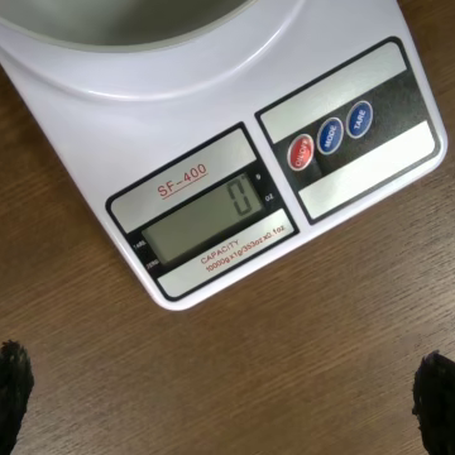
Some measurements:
to reach the scale at x=204, y=164 the gripper should move how much each direction in its frame Answer: Left by 1.1 cm, up by 2.0 cm and forward by 9.7 cm
